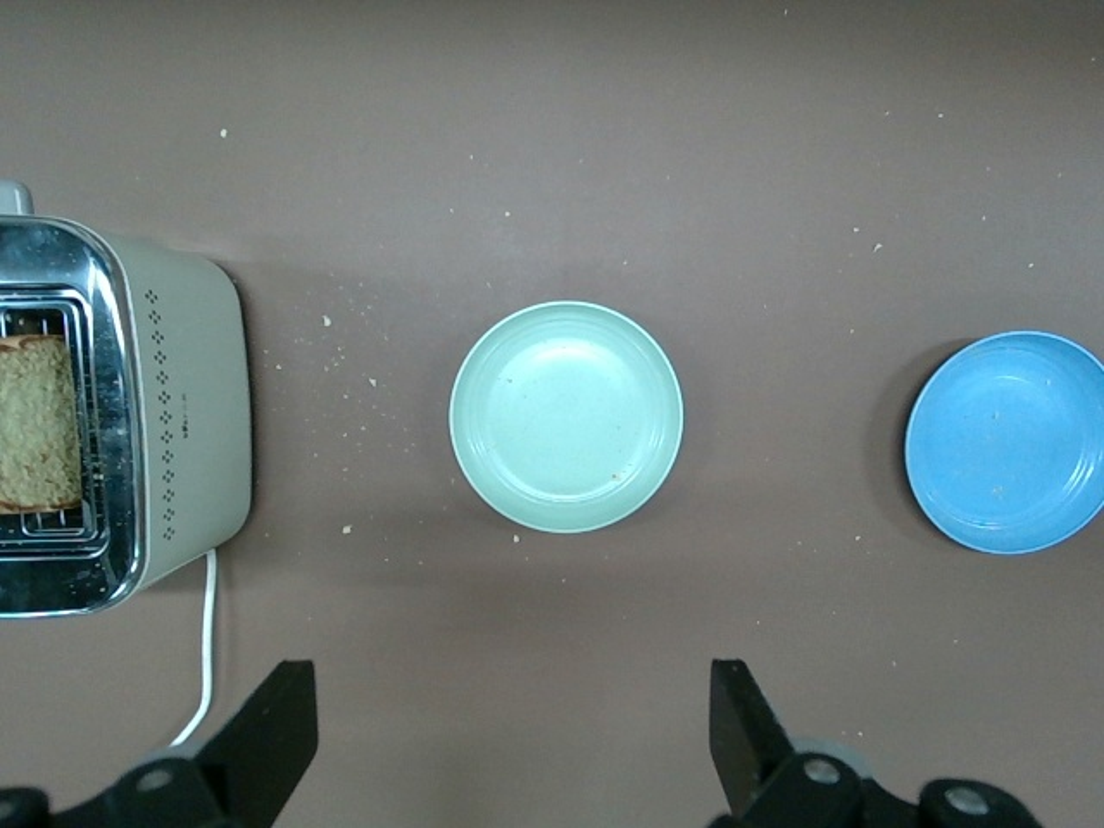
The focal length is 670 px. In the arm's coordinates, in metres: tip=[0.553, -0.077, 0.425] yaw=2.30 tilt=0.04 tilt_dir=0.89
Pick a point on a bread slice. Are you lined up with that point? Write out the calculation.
Bread slice: pixel (40, 444)
Spot straight below the gripper: (543, 429)
Offset right in the image ≈ -0.299 m
Offset up in the image ≈ 0.023 m (as if seen from straight overhead; perspective puts the point's pixel below the landing spot)
Image right, in the arm's axes = (cos(yaw), sin(yaw)) = (cos(2.30), sin(2.30)) = (-0.666, 0.746)
Image up, in the arm's axes = (-sin(yaw), cos(yaw)) = (-0.746, -0.666)
Move = offset right * image right + offset up * image up = -0.299 * (-0.666, 0.746) + 0.023 * (-0.746, -0.666) = (0.182, -0.238) m
New position = tip + move = (0.553, -0.077) + (0.182, -0.238) = (0.735, -0.315) m
Distance to move = sqrt(0.182^2 + (-0.238)^2) = 0.300 m
Lined up (within 0.02 m)? 0.300 >= 0.02, so no
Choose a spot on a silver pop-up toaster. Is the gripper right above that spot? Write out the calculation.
Silver pop-up toaster: pixel (147, 318)
Spot straight below the gripper: (543, 429)
Offset right in the image ≈ -0.248 m
Offset up in the image ≈ 0.097 m
Image right, in the arm's axes = (cos(yaw), sin(yaw)) = (cos(2.30), sin(2.30)) = (-0.666, 0.746)
Image up, in the arm's axes = (-sin(yaw), cos(yaw)) = (-0.746, -0.666)
Move = offset right * image right + offset up * image up = -0.248 * (-0.666, 0.746) + 0.097 * (-0.746, -0.666) = (0.093, -0.250) m
New position = tip + move = (0.553, -0.077) + (0.093, -0.250) = (0.646, -0.327) m
Distance to move = sqrt(0.093^2 + (-0.250)^2) = 0.267 m
Lined up (within 0.02 m)? 0.267 >= 0.02, so no
